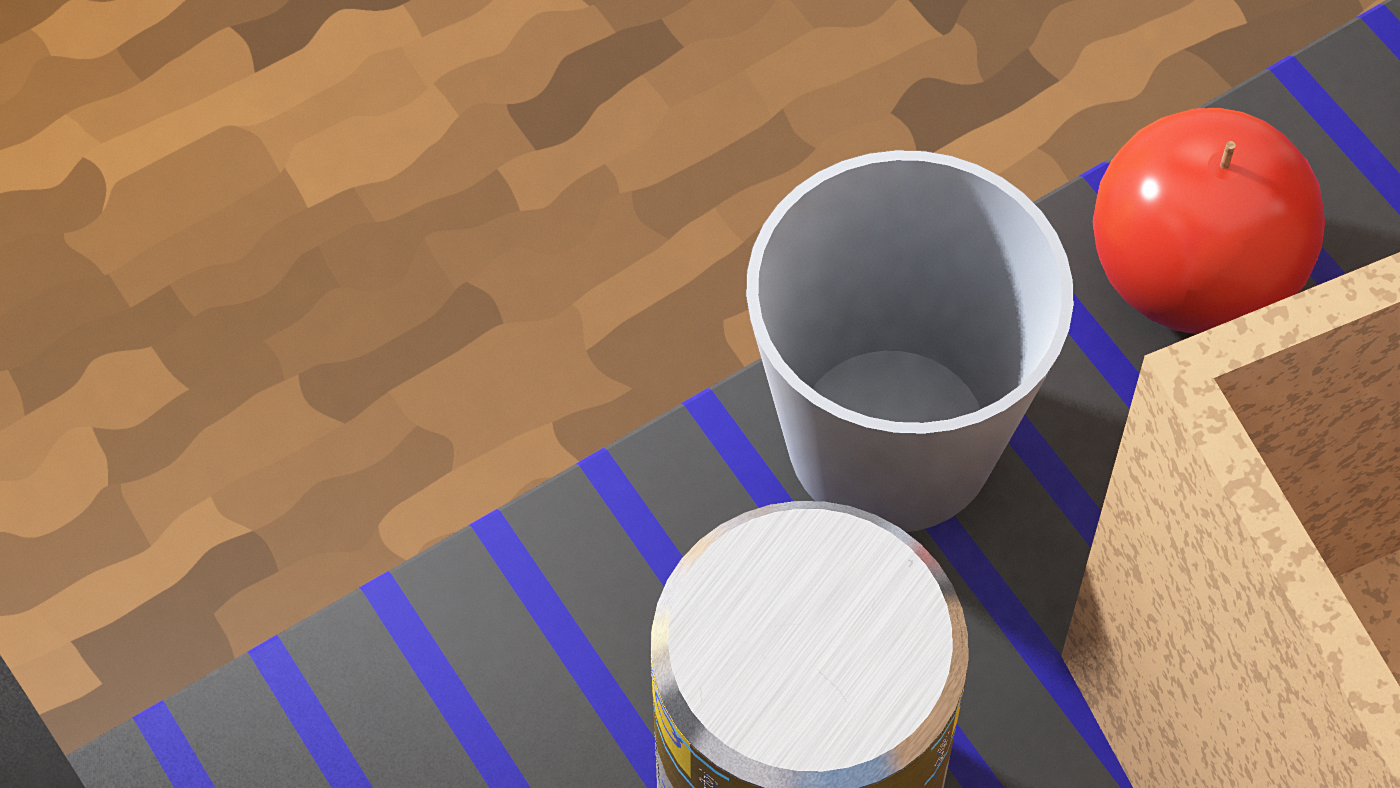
Prompt: Tell me how far into the scene the point at (x=965, y=712) sits, measured from the camera. I need it in cm.
Response: ~77.0 centimetres

Prompt: Depth-wise, the can near (x=807, y=656) or the point at (x=1285, y=79): which comes first?
Response: the can near (x=807, y=656)

Prompt: Can you see whether the point at (x=460, y=2) or the point at (x=297, y=730) is farther from the camera?
Response: the point at (x=460, y=2)

Prompt: Estimate how far from the lens the cup near (x=905, y=328) is. I need it in cm.
Response: ~80.9 centimetres

Prompt: Depth-wise, the point at (x=1352, y=265) or the point at (x=751, y=133): which comes first?
Response: the point at (x=1352, y=265)

Prompt: What's the camera depth reading for the point at (x=1292, y=239) in cm?
Response: ~78.3 centimetres

Prompt: distance from the can near (x=807, y=656) to the cup near (x=905, y=328) in cm?
Response: ~17.3 centimetres

